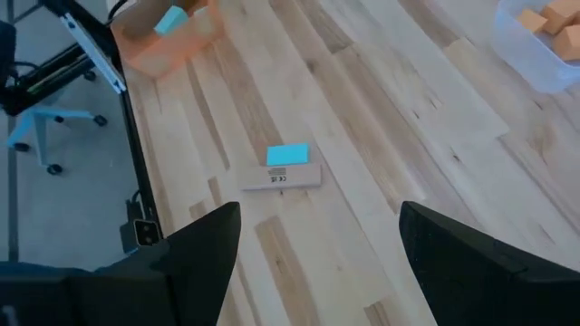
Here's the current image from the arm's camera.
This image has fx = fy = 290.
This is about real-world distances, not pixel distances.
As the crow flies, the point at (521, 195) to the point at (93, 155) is 218 cm.
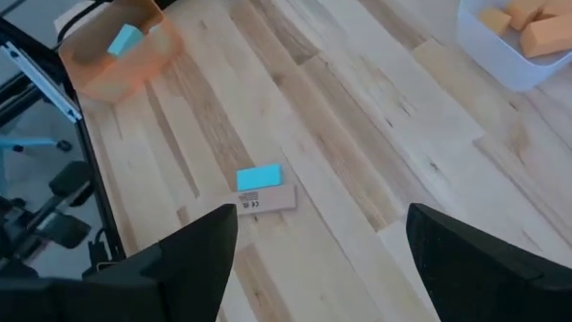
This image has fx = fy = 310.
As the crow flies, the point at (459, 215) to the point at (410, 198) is 6 cm.
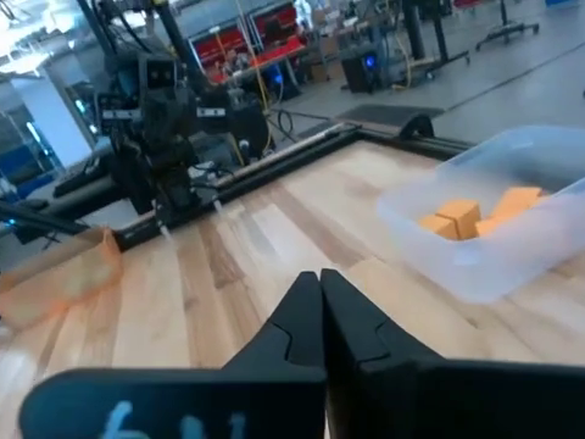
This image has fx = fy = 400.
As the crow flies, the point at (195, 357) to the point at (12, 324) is 37 cm.
